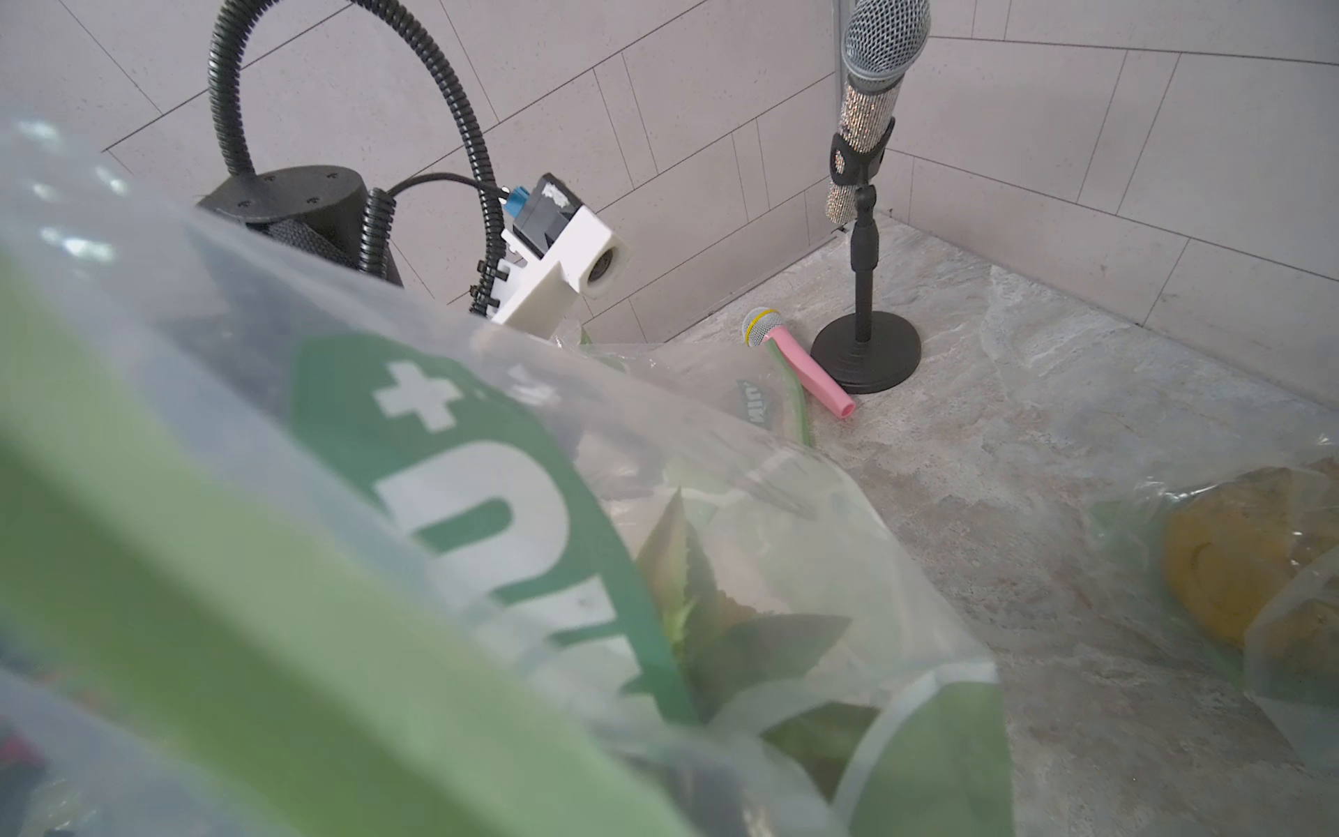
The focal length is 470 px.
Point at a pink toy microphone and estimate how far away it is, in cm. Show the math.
Pixel: (764, 326)
Edge pixels: (747, 316), (853, 401)
Apparent size = √((853 − 747)² + (401 − 316)²) = 136 px
True size ≈ 16.3 cm
Distance = focal length × true size / apparent size = 470 × 16.3 / 136 = 56.3 cm
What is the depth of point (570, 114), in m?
0.557
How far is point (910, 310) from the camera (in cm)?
56.3
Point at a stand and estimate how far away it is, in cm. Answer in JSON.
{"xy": [867, 347], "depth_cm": 53.4}
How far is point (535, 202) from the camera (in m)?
0.235
